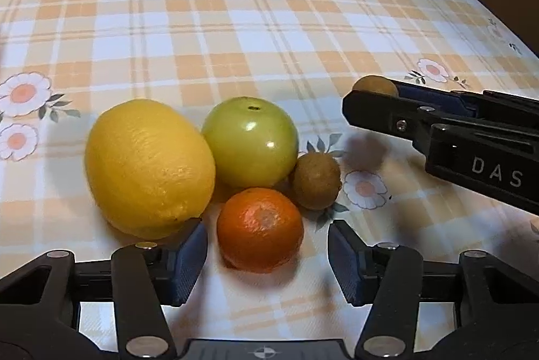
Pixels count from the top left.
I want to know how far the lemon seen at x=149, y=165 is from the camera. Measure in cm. About 14.7 centimetres from the camera.
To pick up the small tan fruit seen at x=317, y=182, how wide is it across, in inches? 1.0 inches
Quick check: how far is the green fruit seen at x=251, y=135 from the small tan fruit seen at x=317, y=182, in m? It's about 0.039 metres.
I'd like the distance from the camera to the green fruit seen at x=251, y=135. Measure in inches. 7.2 inches, roughly.
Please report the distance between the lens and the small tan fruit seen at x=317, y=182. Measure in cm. Approximately 19.0 centimetres.
